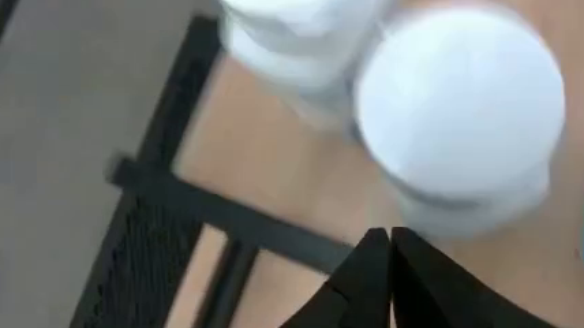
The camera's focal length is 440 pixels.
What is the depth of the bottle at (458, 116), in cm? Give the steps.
Actual size ≈ 4.0 cm
Opposite edges: (375, 158), (558, 67)
Size in pixels = sqrt((558 - 375)^2 + (158 - 67)^2) = 204 px
Depth = focal length * actual size / size in pixels = 440 * 4.0 / 204 = 8.6 cm
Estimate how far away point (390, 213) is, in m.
0.16
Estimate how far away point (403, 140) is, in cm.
9.0
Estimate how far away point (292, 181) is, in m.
0.17
